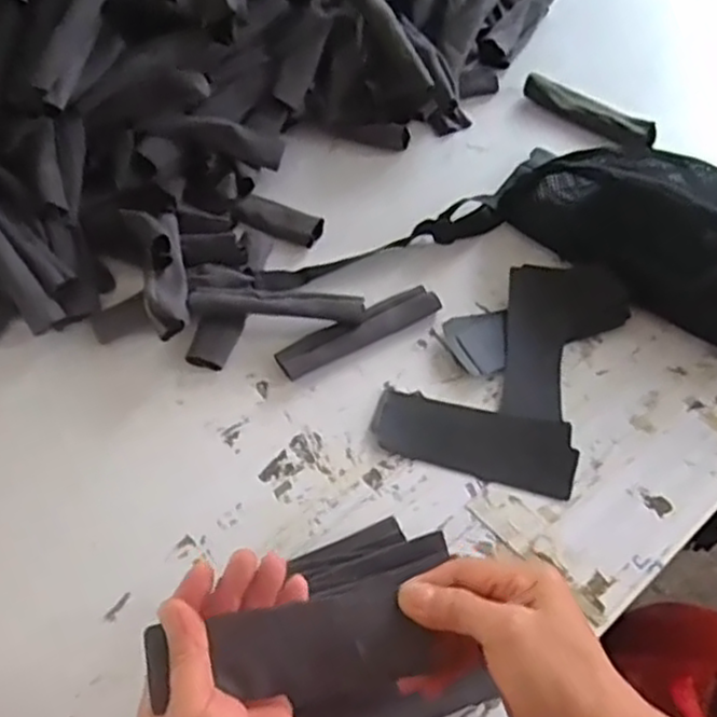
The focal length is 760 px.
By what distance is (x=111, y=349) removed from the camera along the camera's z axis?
67.7cm

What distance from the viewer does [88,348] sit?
68.0 cm

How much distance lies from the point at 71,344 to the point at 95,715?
323 mm

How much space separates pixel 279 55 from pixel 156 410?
1.267 ft

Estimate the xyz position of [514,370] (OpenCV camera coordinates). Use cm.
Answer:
(13.0, 1.0, 63.9)

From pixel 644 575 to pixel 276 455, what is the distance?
290mm

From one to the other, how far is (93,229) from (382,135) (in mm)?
314

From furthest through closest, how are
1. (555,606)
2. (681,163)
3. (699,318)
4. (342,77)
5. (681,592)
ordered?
(681,592), (342,77), (681,163), (699,318), (555,606)

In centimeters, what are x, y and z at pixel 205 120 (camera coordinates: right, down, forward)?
(-15.3, -23.8, 76.7)

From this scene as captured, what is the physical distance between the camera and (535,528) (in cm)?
57.2

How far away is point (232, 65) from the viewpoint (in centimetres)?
76.4

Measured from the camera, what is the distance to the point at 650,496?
0.582 metres

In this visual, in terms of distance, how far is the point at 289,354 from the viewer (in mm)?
667

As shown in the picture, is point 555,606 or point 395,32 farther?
point 395,32

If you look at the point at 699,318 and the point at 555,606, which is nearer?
the point at 555,606

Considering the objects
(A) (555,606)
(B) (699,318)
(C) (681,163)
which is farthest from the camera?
(C) (681,163)

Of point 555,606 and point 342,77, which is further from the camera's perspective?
point 342,77

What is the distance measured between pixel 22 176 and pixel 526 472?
51.6 cm

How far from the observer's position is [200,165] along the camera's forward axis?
2.543 ft

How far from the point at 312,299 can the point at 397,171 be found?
21.3 centimetres

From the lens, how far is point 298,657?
392mm

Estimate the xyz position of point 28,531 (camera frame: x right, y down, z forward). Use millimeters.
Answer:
(-264, 138, 597)

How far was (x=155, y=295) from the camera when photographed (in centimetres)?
65.5
